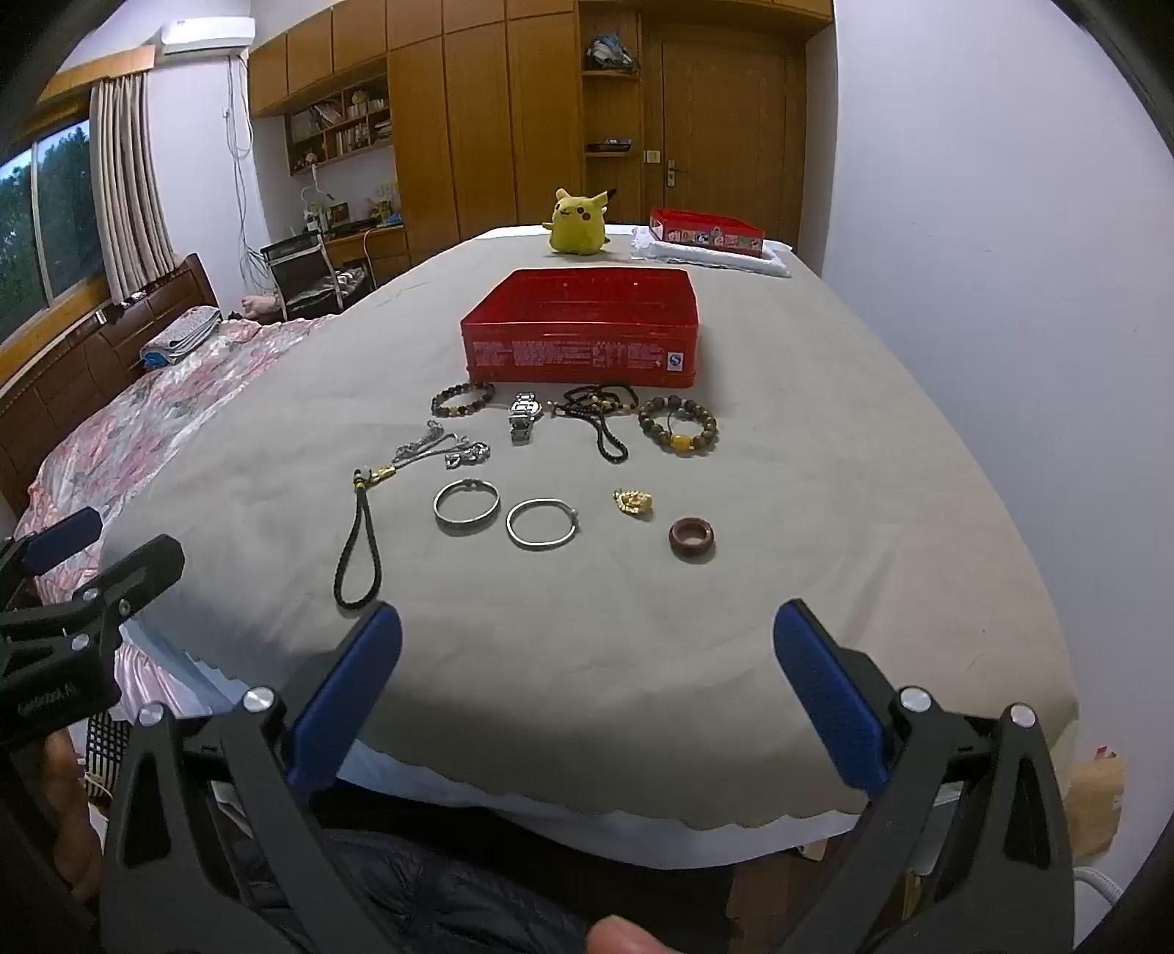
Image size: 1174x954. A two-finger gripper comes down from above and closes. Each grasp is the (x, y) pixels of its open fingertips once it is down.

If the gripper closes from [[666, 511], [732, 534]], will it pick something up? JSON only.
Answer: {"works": false, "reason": "slips"}

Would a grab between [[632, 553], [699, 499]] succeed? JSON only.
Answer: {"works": false, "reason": "slips"}

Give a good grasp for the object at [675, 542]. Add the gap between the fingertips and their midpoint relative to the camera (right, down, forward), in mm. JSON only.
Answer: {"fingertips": [[656, 529], [726, 552]], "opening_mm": 50, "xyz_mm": [68, 39, 294]}

